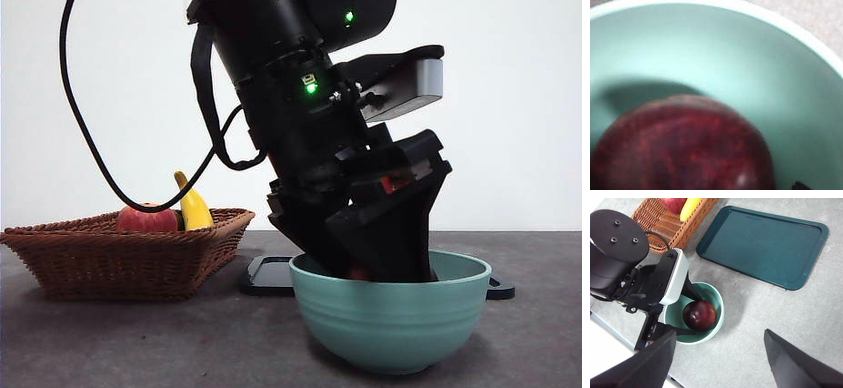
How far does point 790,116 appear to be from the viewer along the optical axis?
13.9 cm

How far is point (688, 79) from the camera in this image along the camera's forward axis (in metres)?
0.152

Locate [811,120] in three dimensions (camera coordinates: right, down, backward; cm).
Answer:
(3.2, 0.8, -13.2)

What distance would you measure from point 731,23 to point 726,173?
0.046 m

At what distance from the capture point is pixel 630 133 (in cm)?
10.2

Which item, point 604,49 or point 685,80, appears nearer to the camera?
point 604,49

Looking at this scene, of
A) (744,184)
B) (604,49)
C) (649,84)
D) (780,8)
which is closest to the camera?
(744,184)

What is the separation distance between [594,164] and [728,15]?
0.187ft

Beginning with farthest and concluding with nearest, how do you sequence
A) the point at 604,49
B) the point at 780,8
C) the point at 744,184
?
the point at 780,8
the point at 604,49
the point at 744,184

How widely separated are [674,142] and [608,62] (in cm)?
5.0

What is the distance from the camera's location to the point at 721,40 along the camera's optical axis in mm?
130

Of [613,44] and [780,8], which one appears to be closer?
[613,44]

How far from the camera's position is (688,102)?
10.9cm

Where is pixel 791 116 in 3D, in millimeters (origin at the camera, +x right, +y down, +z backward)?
(26, 7, -139)

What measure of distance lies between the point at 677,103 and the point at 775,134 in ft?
0.172

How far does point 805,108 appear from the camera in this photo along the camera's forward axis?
13.2cm

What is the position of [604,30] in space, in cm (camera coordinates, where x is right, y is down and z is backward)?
(-3.4, -2.0, -11.6)

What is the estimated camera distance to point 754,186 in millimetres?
100

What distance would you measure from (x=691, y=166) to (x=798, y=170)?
0.060m

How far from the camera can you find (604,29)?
11.6 cm

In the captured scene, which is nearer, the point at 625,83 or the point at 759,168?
the point at 759,168

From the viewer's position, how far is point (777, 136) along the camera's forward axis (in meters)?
0.147
